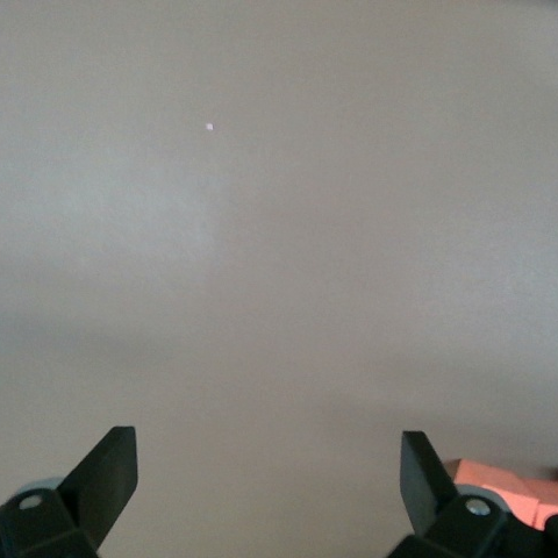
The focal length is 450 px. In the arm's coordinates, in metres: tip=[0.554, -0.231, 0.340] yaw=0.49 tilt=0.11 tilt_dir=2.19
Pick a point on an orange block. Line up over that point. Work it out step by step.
Orange block: pixel (496, 479)
Going straight down, the gripper lands at: (294, 345)
Error right in the picture ≈ 0.214 m
Error up in the picture ≈ -0.146 m
Picture right, in the arm's axes = (cos(yaw), sin(yaw)) = (cos(0.49), sin(0.49)) = (0.882, 0.471)
Picture up, in the arm's axes = (-sin(yaw), cos(yaw)) = (-0.471, 0.882)
Move = error right × picture right + error up × picture up = 0.214 × (0.882, 0.471) + (-0.146) × (-0.471, 0.882) = (0.258, -0.028) m
Target = tip + move = (0.554, -0.231) + (0.258, -0.028) = (0.812, -0.259) m
Length of the move = √(0.258² + (-0.028)²) = 0.260 m
Lined up before moving (within 0.02 m)? 0.260 ≥ 0.02, so no
